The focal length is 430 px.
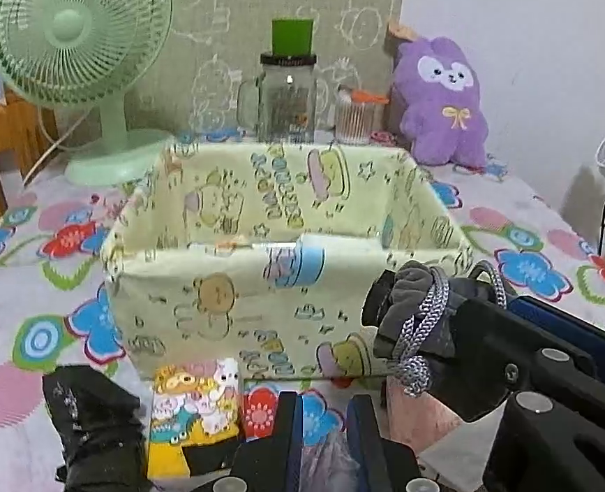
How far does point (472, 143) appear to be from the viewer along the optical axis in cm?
56.7

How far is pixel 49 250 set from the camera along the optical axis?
37.6 cm

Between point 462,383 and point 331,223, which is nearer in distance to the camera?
point 462,383

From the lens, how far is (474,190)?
0.515 m

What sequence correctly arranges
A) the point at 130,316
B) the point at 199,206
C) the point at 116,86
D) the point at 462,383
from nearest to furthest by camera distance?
the point at 462,383 → the point at 130,316 → the point at 199,206 → the point at 116,86

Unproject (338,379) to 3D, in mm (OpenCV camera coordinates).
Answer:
(22, 83, 258)

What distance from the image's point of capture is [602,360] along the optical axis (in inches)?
3.71

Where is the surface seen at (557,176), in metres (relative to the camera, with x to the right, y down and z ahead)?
(0.533, -0.160, 0.785)

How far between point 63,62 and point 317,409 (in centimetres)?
41.6

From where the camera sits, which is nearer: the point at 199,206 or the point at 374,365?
the point at 374,365

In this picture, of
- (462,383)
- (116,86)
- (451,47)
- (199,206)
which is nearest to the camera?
(462,383)

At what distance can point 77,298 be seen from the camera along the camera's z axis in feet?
1.037

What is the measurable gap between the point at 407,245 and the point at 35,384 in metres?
0.277

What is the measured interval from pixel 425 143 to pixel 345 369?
1.346 ft

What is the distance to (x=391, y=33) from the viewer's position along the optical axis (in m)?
0.597

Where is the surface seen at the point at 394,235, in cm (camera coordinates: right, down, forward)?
(7.0, -0.8, 32.5)

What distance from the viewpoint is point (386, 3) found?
0.586 metres

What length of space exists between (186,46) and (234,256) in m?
0.522

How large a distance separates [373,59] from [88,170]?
1.485 ft

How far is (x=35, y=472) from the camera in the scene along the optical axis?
0.187 m

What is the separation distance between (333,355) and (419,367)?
11.2 cm

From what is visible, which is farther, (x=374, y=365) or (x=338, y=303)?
(x=374, y=365)

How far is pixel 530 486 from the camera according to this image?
0.056 m
